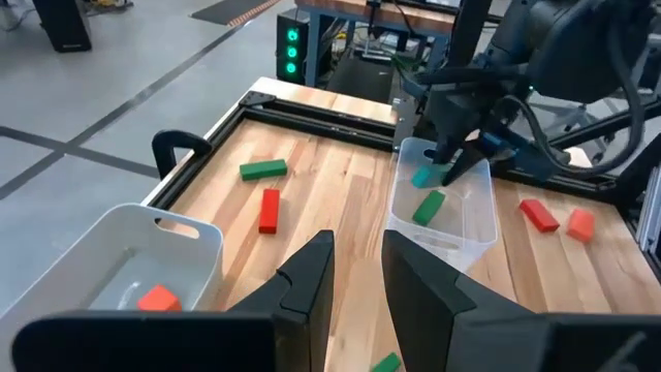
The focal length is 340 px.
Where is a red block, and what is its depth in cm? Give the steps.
Location: (535, 211)
Edges: (525, 199), (552, 230)
Size in pixels = √((552 − 525)² + (230 − 199)²) = 41 px
Real size ≈ 6.5 cm
Distance from the camera = focal length × real size / size in pixels = 340 × 6.5 / 41 = 53.9 cm
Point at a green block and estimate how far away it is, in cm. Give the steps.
Location: (272, 168)
Edges: (241, 173), (286, 166)
Size in pixels = √((286 − 241)² + (173 − 166)²) = 46 px
Real size ≈ 7.4 cm
Distance from the camera = focal length × real size / size in pixels = 340 × 7.4 / 46 = 54.7 cm
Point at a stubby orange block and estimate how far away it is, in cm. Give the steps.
Location: (159, 300)
Edges: (142, 297), (177, 297)
Size in pixels = 177 − 142 = 35 px
Real size ≈ 3.6 cm
Distance from the camera = focal length × real size / size in pixels = 340 × 3.6 / 35 = 35.0 cm
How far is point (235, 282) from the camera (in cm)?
41.0
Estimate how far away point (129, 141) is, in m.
1.958
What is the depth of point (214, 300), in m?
0.387
